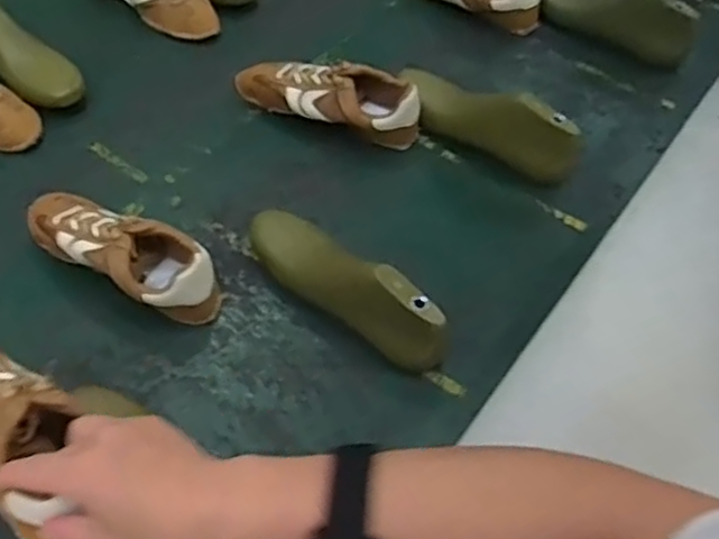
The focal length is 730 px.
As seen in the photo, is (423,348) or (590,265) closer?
(423,348)

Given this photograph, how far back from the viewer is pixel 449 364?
729mm

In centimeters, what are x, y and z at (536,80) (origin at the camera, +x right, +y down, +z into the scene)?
(23.2, -25.0, 101.0)

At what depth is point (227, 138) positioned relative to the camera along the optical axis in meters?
0.87

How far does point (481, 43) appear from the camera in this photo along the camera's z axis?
1053mm

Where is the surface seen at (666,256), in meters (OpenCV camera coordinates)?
(0.283, -0.011, 0.717)

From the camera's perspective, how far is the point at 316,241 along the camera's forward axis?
708 millimetres

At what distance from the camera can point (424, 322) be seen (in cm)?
67.2

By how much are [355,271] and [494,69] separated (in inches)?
18.62

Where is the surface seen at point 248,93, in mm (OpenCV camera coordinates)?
(-139, -219, 911)

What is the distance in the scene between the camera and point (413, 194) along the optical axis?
2.790 feet

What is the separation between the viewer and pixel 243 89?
914mm

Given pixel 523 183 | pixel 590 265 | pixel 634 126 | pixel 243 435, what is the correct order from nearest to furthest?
pixel 243 435 < pixel 590 265 < pixel 523 183 < pixel 634 126

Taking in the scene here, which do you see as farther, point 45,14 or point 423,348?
point 45,14

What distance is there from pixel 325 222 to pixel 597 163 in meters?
0.35

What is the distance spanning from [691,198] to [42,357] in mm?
644

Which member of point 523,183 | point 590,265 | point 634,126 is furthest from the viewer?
point 634,126

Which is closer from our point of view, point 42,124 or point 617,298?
point 617,298

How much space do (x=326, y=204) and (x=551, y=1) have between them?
503 millimetres

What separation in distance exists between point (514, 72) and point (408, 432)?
0.56 metres

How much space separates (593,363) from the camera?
715 millimetres

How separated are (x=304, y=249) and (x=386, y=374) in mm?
146

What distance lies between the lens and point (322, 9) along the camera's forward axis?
1065 mm
